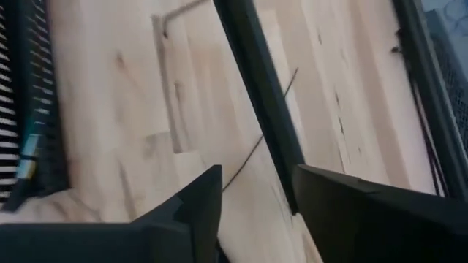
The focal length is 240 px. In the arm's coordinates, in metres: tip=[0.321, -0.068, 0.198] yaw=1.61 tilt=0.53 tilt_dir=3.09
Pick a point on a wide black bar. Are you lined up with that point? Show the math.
Wide black bar: pixel (417, 46)
Where the gripper would land: (235, 173)
Offset right in the picture ~ 0.261 m
Offset up in the picture ~ 0.181 m
Picture right, in the arm's axes = (cos(yaw), sin(yaw)) = (cos(1.61), sin(1.61)) = (-0.039, 0.999)
Picture up, in the arm's axes = (-sin(yaw), cos(yaw)) = (-0.999, -0.039)
Move = offset right * picture right + offset up * picture up = 0.261 * (-0.039, 0.999) + 0.181 * (-0.999, -0.039) = (-0.191, 0.254) m
Goal = tip + move = (0.321, -0.068) + (-0.191, 0.254) = (0.130, 0.186) m
Distance to move = sqrt((-0.191)**2 + 0.254**2) = 0.318 m
Lined up (within 0.02 m)? 0.318 >= 0.02, so no
